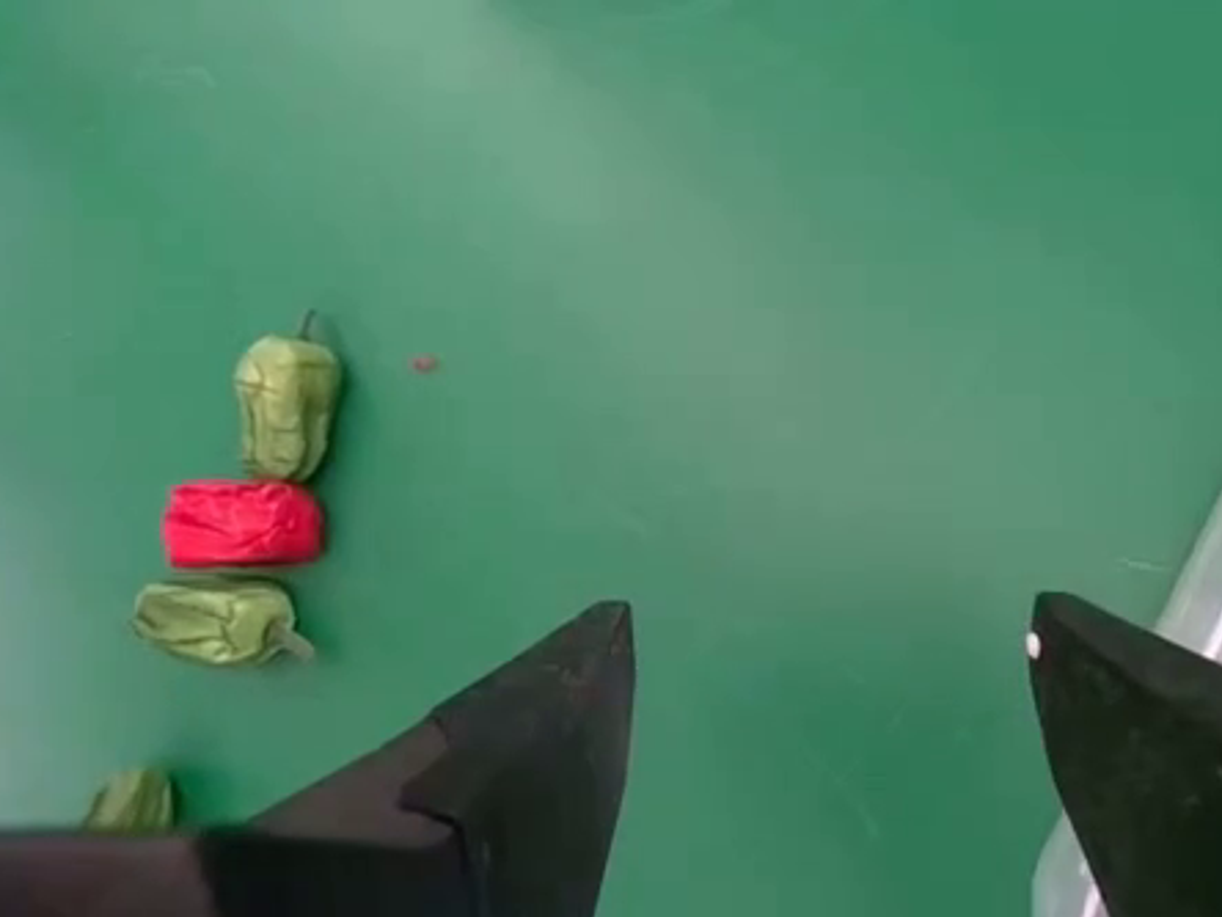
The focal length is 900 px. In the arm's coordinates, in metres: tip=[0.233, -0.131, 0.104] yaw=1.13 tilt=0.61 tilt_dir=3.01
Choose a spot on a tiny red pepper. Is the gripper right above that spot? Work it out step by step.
Tiny red pepper: pixel (232, 521)
Going straight down, the gripper lands at: (866, 663)
Gap right in the image: about -0.151 m
Gap up in the image: about 0.034 m
Image right, in the arm's axes = (cos(yaw), sin(yaw)) = (cos(1.13), sin(1.13)) = (0.427, 0.904)
Image up, in the arm's axes = (-sin(yaw), cos(yaw)) = (-0.904, 0.427)
Move = gap right * image right + gap up * image up = -0.151 * (0.427, 0.904) + 0.034 * (-0.904, 0.427) = (-0.095, -0.122) m
Goal = tip + move = (0.233, -0.131) + (-0.095, -0.122) = (0.138, -0.253) m
Length of the move = sqrt((-0.095)^2 + (-0.122)^2) = 0.155 m
Lined up (within 0.02 m)? 0.155 >= 0.02, so no
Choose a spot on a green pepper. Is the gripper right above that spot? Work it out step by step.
Green pepper: pixel (287, 370)
Going straight down, the gripper lands at: (866, 663)
Gap right in the image: about -0.141 m
Gap up in the image: about 0.073 m
Image right, in the arm's axes = (cos(yaw), sin(yaw)) = (cos(1.13), sin(1.13)) = (0.427, 0.904)
Image up, in the arm's axes = (-sin(yaw), cos(yaw)) = (-0.904, 0.427)
Move = gap right * image right + gap up * image up = -0.141 * (0.427, 0.904) + 0.073 * (-0.904, 0.427) = (-0.126, -0.096) m
Goal = tip + move = (0.233, -0.131) + (-0.126, -0.096) = (0.107, -0.227) m
Length of the move = sqrt((-0.126)^2 + (-0.096)^2) = 0.158 m
Lined up (within 0.02 m)? 0.158 >= 0.02, so no
